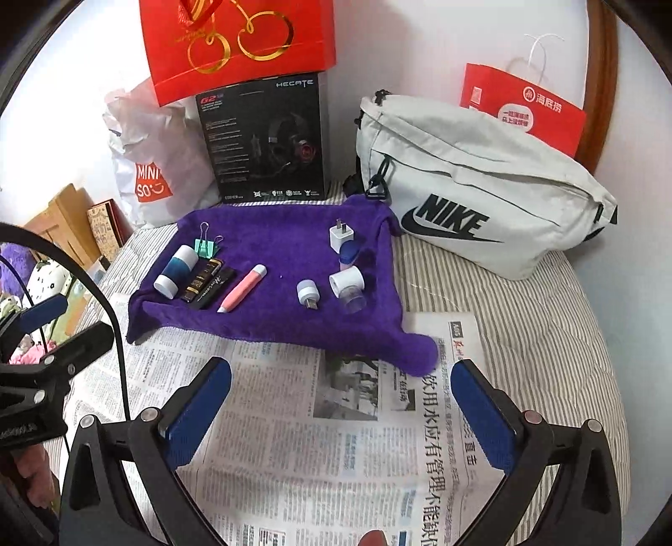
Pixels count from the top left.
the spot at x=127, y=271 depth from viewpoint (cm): 35.3
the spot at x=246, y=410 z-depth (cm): 21.8
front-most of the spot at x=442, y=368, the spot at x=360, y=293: spot at x=442, y=368
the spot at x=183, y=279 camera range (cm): 31.1
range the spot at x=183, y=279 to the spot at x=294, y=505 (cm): 30.7
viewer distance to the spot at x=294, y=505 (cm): 15.7
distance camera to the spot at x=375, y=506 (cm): 15.5
